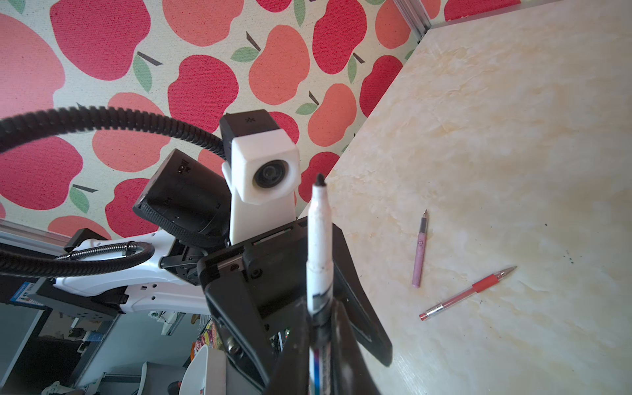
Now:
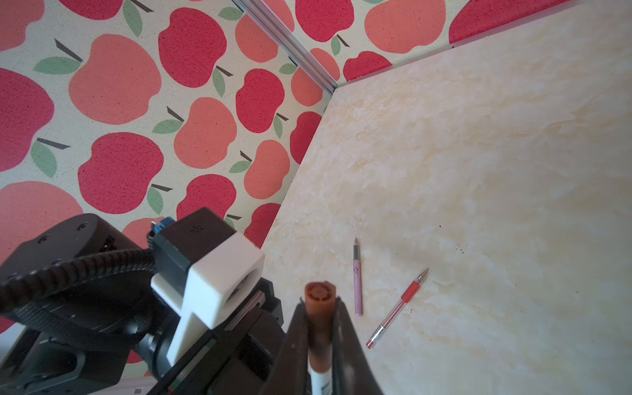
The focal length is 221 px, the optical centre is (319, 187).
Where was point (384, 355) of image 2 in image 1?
[437, 332]
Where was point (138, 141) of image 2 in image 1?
[218, 66]
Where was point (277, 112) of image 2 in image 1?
[355, 51]
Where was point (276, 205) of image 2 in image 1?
[335, 156]
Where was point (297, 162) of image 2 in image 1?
[365, 113]
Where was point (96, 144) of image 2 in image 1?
[183, 64]
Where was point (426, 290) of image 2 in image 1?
[506, 288]
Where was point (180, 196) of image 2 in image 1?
hidden
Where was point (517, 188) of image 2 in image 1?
out of view
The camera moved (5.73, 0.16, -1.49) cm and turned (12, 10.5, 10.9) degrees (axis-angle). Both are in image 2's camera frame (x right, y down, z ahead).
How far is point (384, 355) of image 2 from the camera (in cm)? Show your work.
In image 1: (437, 332)
Lens distortion: small, but non-square pixels can throw off triangulation
Depth by eye: about 30.5 cm
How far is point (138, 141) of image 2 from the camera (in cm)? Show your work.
In image 1: (218, 66)
Lens distortion: small, but non-square pixels can throw off triangulation
Depth by eye: about 53.4 cm
